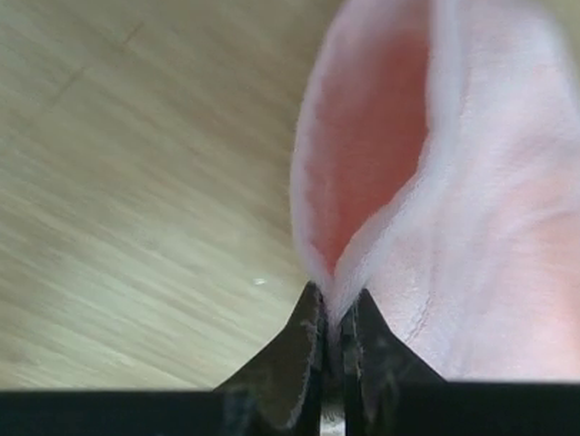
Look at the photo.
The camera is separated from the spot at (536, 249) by 10.7 inches.
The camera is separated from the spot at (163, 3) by 8.1 inches.
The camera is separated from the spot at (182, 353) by 10.0 inches.
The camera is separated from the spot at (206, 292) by 9.7 inches.
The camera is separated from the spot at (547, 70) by 9.4 inches.
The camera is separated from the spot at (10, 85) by 8.1 inches.
